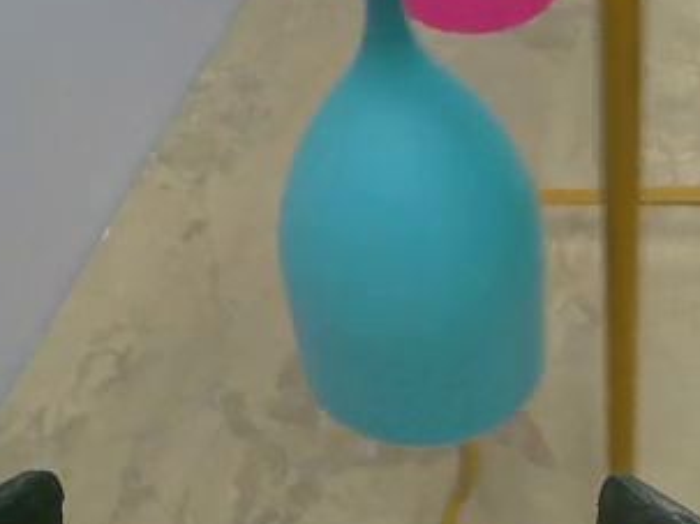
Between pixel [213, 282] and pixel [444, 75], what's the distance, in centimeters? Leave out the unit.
39.5
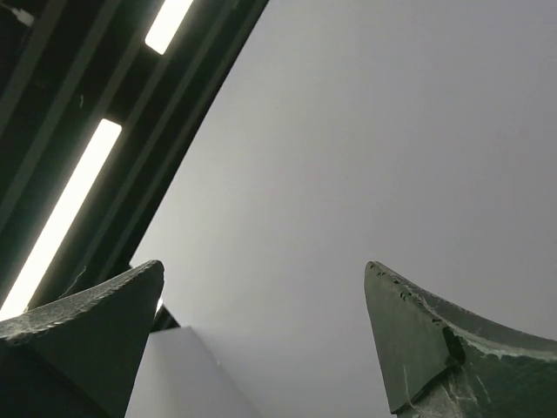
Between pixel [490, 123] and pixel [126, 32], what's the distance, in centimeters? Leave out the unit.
154.7
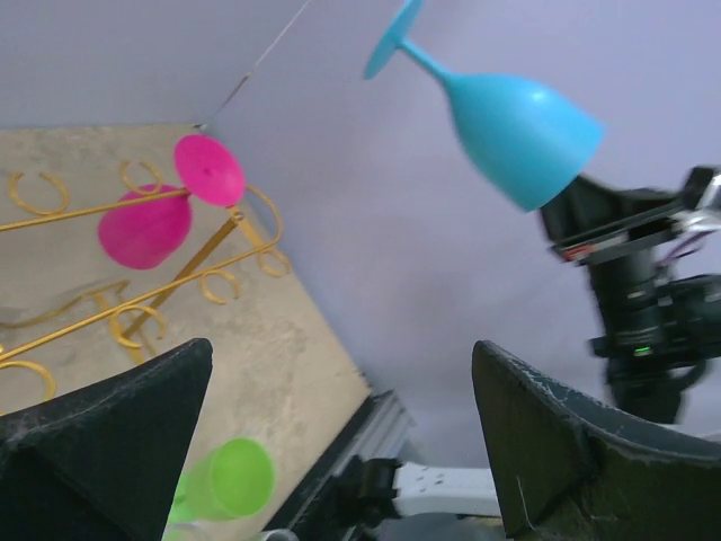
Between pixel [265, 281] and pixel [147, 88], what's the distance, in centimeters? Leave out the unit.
40.4
